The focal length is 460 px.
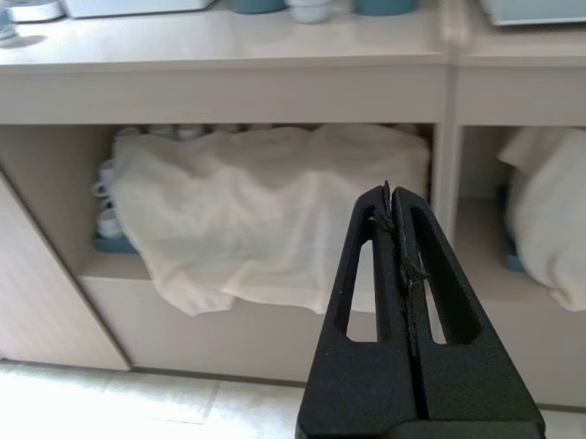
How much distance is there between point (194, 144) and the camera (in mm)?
1082

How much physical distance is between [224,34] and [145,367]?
932 mm

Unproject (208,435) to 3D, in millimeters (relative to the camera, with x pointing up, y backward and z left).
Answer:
(-539, -1173, 206)

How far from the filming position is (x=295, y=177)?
0.923 m

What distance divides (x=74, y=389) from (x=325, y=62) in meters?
1.184

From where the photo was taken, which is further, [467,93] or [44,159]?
[44,159]

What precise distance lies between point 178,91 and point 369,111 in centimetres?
29.0

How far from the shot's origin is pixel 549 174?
2.485 feet

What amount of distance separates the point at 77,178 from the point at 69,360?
0.557 meters

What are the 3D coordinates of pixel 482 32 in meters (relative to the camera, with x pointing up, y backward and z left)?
(0.265, -0.626, -0.269)

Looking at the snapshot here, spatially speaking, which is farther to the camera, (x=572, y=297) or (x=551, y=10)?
(x=572, y=297)

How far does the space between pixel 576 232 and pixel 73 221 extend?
1.057m

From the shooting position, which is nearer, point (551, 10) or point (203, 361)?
point (551, 10)

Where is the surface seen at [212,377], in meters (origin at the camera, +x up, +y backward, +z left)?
(-0.432, -1.285, 0.215)

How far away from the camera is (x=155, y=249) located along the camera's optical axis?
3.451ft

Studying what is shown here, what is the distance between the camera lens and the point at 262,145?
1023 mm

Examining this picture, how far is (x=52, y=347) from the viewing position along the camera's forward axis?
1.321 meters

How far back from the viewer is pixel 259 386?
1.244m

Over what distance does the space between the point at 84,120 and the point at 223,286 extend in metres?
0.413

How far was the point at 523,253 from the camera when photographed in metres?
0.844

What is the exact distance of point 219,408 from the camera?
4.011 ft

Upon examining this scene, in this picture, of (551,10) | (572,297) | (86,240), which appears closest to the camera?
(551,10)

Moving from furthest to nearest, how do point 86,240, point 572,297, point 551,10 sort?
point 86,240, point 572,297, point 551,10
